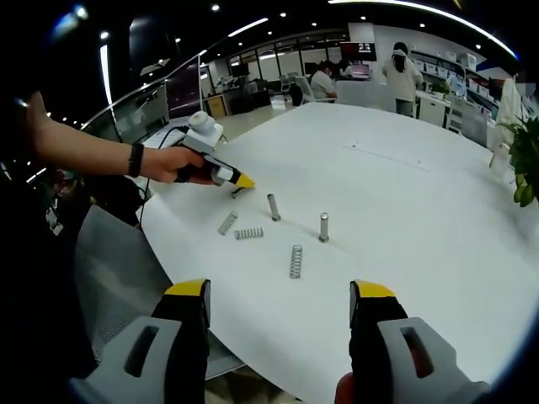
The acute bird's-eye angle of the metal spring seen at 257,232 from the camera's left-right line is 2°.
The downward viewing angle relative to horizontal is 41°.
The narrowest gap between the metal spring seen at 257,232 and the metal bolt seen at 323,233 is 9.9 centimetres.
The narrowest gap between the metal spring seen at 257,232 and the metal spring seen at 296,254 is 6.3 centimetres.
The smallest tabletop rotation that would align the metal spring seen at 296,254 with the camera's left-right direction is 80°.
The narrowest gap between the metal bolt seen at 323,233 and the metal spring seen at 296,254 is 3.1 centimetres.
